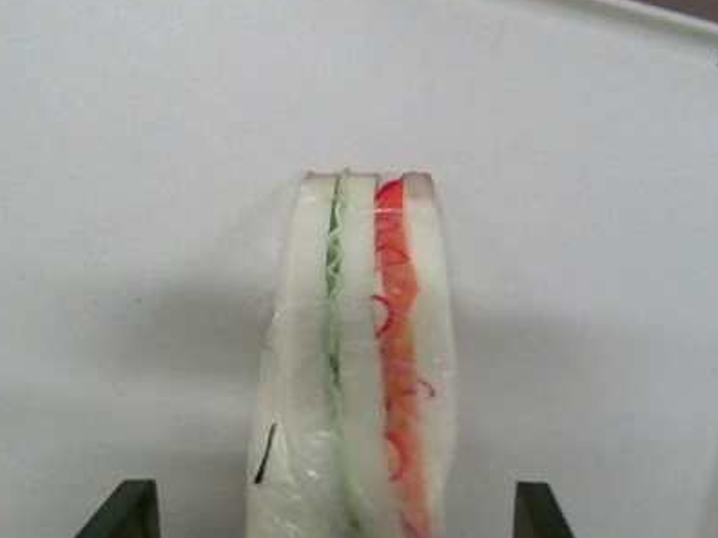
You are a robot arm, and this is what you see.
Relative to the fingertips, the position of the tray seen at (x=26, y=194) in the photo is higher.
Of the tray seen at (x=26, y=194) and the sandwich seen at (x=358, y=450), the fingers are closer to the sandwich.
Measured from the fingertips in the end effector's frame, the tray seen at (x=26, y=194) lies 11.1 cm to the left, 6.7 cm up and 8.5 cm forward.
